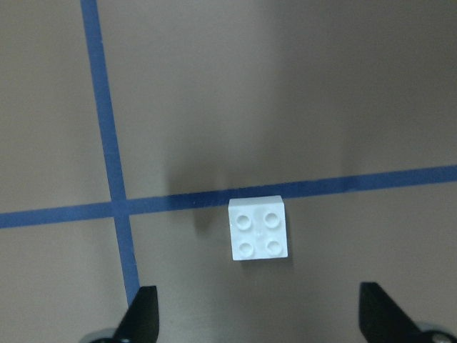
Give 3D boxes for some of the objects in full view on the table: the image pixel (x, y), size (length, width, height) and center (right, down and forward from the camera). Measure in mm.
1. white toy brick: [258, 229], [34, 31, 22], [17, 32, 198] mm

